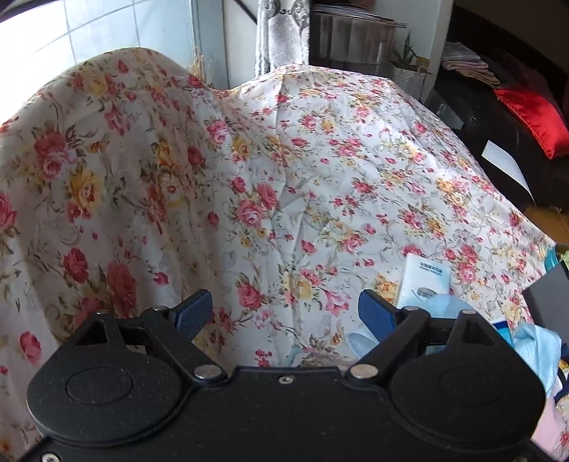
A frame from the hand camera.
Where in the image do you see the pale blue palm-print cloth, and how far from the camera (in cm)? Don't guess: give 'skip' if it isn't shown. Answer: skip
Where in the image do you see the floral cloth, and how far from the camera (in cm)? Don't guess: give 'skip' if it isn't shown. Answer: (302, 171), 31.9 cm
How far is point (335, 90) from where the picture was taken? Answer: 42.9 cm
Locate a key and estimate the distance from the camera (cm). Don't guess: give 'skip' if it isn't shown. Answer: skip
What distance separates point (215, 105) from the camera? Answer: 26.7 cm
